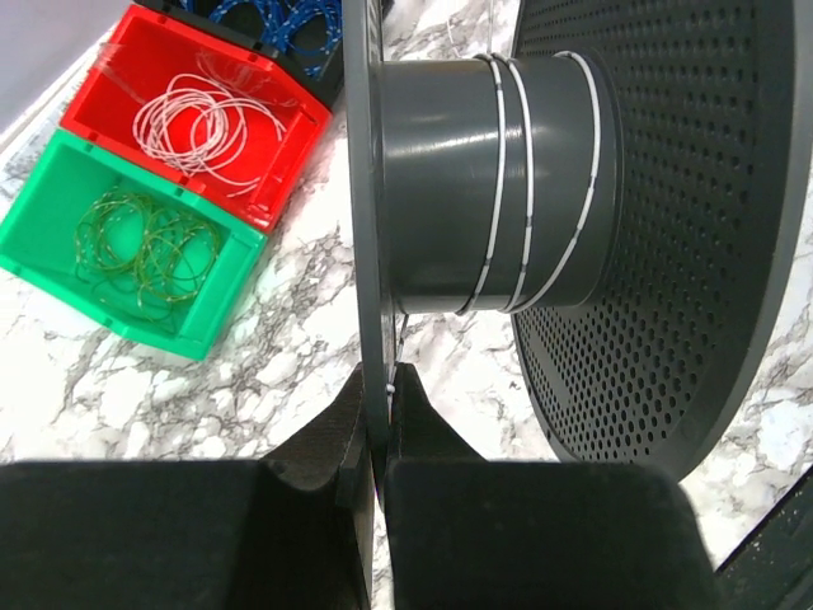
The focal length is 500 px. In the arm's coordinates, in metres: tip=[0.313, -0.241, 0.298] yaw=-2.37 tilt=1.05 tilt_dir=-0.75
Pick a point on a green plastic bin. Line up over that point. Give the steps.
Green plastic bin: at (74, 172)
Going straight down, the gripper lands at: (388, 374)
Gap right in the image ≈ -0.301 m
Gap up in the image ≈ 0.184 m
Image right, in the arm's axes = (cos(yaw), sin(yaw)) = (cos(-2.37), sin(-2.37)) = (-0.717, -0.697)
Image up, in the arm's axes = (-sin(yaw), cos(yaw)) = (0.697, -0.717)
Move = gap right × image right + gap up × image up = -0.301 × (-0.717, -0.697) + 0.184 × (0.697, -0.717) = (0.344, 0.078) m
New position = tip + move = (0.313, -0.241) + (0.344, 0.078) = (0.657, -0.163) m
Distance to move = √(0.344² + 0.078²) = 0.353 m
Lined up before moving (within 0.02 m)? 0.353 ≥ 0.02, so no
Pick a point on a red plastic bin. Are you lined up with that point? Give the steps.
Red plastic bin: at (150, 50)
Going straight down, the gripper lands at: (388, 374)
Gap right in the image ≈ -0.241 m
Gap up in the image ≈ 0.293 m
Image right, in the arm's axes = (cos(yaw), sin(yaw)) = (cos(-2.37), sin(-2.37)) = (-0.717, -0.697)
Image up, in the arm's axes = (-sin(yaw), cos(yaw)) = (0.697, -0.717)
Move = gap right × image right + gap up × image up = -0.241 × (-0.717, -0.697) + 0.293 × (0.697, -0.717) = (0.377, -0.042) m
New position = tip + move = (0.313, -0.241) + (0.377, -0.042) = (0.690, -0.283) m
Distance to move = √(0.377² + (-0.042)²) = 0.379 m
Lined up (within 0.02 m)? 0.379 ≥ 0.02, so no
